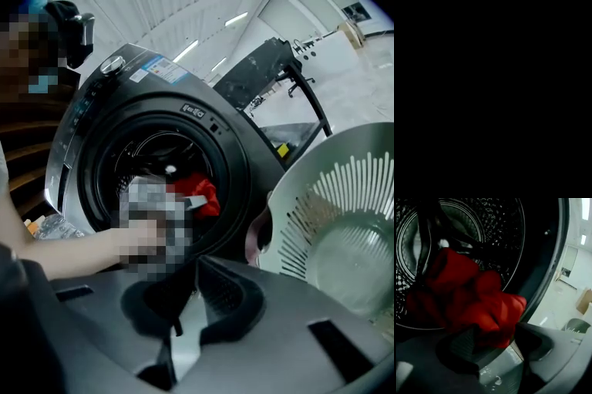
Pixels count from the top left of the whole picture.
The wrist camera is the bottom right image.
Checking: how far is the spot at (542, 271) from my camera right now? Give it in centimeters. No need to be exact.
around 13 cm
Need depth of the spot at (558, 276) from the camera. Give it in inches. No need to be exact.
around 114 in
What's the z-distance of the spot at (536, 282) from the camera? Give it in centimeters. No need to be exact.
around 15 cm
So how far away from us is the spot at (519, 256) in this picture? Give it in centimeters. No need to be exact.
around 17 cm
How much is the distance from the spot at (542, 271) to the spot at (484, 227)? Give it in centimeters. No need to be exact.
around 44 cm
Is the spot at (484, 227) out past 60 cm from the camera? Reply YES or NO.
NO
